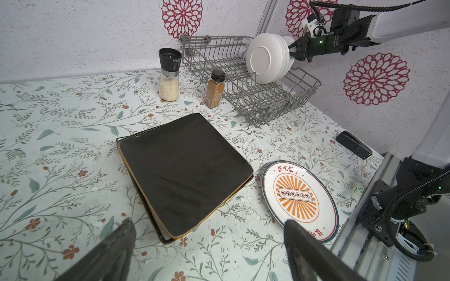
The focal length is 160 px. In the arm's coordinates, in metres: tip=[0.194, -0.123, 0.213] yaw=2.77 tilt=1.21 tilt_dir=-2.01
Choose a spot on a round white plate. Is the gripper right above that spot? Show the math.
Round white plate: at (297, 197)
Going straight down, the gripper lands at: (182, 269)
Offset right in the picture ≈ 0.254 m
Offset up in the picture ≈ 0.128 m
Picture right, in the arm's axes = (cos(yaw), sin(yaw)) = (cos(2.77), sin(2.77)) = (-0.932, 0.363)
Picture up, in the arm's axes = (-sin(yaw), cos(yaw)) = (-0.363, -0.932)
Move = offset right * picture right + offset up * picture up = 0.254 * (-0.932, 0.363) + 0.128 * (-0.363, -0.932) = (-0.283, -0.027) m
Goal = tip + move = (0.194, -0.123) + (-0.283, -0.027) = (-0.089, -0.150) m
Length of the move = sqrt((-0.283)^2 + (-0.027)^2) = 0.284 m
Lined up (within 0.02 m)? 0.284 >= 0.02, so no
